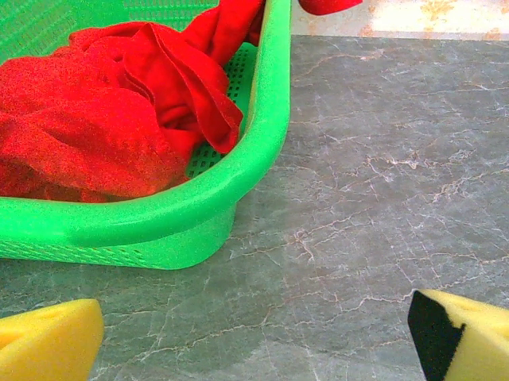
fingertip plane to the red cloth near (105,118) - 4.1 inches
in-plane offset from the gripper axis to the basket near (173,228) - Left 1.0 inches / up 0.8 inches
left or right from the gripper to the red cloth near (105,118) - Left
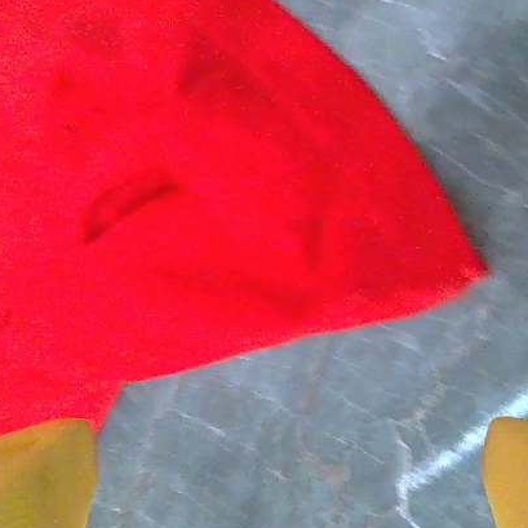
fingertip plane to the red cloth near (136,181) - 3.6 inches
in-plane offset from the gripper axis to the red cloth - Left 2.0 inches / up 0.8 inches
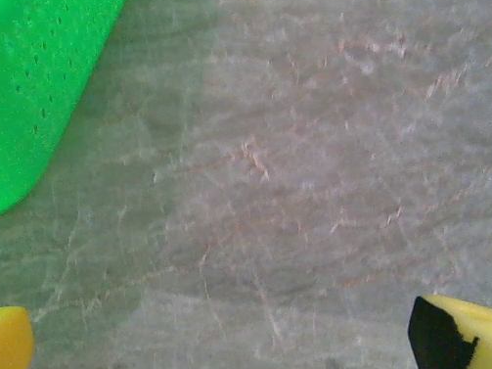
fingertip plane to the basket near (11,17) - 1.4 inches
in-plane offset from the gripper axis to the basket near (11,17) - Left 2.1 inches / up 2.6 inches
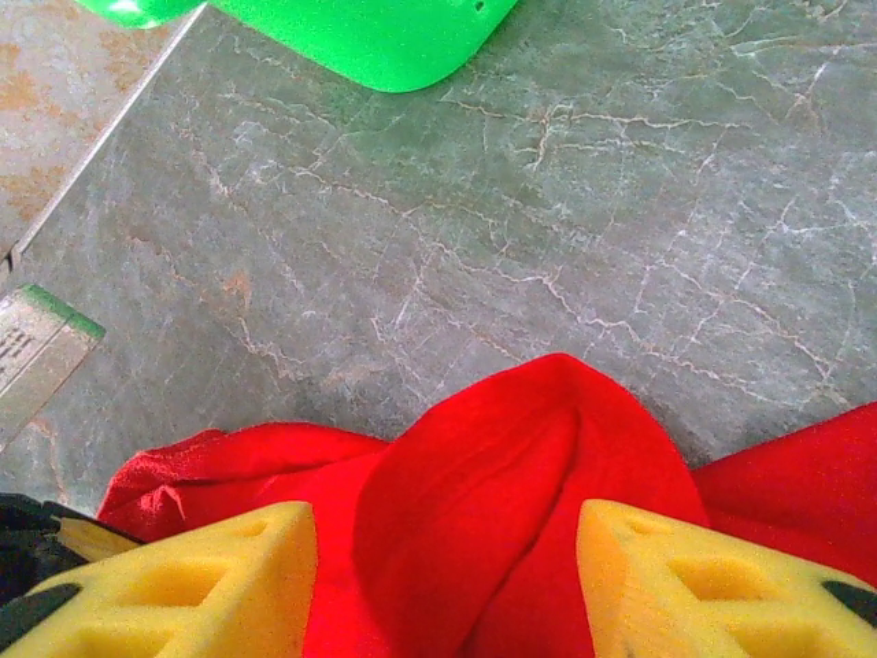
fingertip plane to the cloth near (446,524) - 0.7 inches
